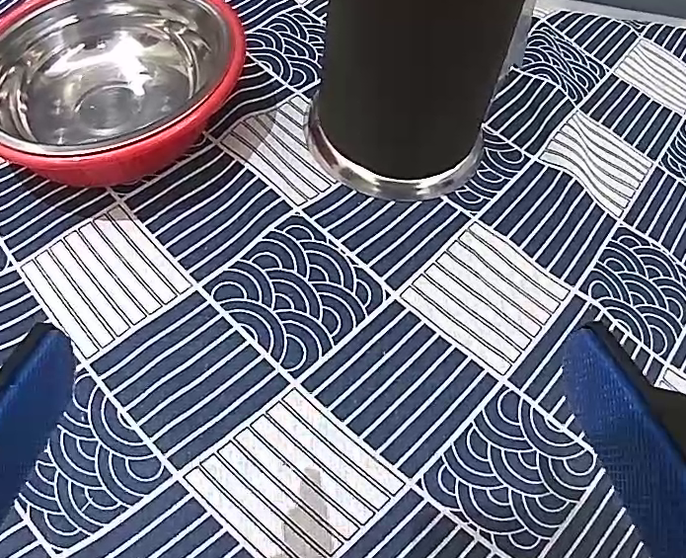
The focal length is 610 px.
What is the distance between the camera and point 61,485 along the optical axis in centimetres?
26.1

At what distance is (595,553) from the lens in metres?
0.268

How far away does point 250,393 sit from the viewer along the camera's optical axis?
0.299 m

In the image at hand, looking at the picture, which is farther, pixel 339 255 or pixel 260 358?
pixel 339 255

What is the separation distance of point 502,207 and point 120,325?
238mm

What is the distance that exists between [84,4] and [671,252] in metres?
0.438

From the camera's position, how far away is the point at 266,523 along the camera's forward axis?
26.7cm

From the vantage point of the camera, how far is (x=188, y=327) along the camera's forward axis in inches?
12.31

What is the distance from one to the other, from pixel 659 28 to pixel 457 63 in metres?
0.345

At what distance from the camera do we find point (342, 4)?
28.8cm

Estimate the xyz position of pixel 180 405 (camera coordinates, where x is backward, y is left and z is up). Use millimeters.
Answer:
(-290, 79, -64)

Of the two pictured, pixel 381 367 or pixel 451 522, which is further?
pixel 381 367

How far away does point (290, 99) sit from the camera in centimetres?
40.5

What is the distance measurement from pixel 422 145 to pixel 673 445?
286 mm

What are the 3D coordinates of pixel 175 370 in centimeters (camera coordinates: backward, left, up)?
(-29.9, 8.4, -4.8)

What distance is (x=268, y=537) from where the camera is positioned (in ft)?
0.866

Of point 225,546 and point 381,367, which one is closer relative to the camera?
point 225,546

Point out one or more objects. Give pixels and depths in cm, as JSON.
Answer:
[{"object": "table", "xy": [319, 266], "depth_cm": 33.8}, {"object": "holder", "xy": [427, 39], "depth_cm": 27.8}]
